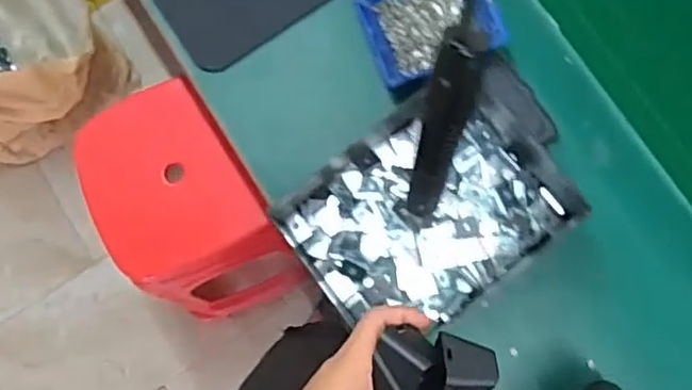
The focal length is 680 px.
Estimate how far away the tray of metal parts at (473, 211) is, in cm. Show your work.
Opposite edges: (324, 293), (527, 133)
Real size across the view ≈ 25.6 cm
Size in the image = √((527 − 324)² + (293 − 133)²) = 258 px
Distance from the camera = focal length × real size / size in the image = 680 × 25.6 / 258 = 67.5 cm
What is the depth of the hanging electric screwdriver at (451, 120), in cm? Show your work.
Opposite edges: (471, 28), (416, 215)
Real size across the view ≈ 15.8 cm
Size in the image = √((471 − 416)² + (215 − 28)²) = 195 px
Distance from the camera = focal length × real size / size in the image = 680 × 15.8 / 195 = 55.1 cm
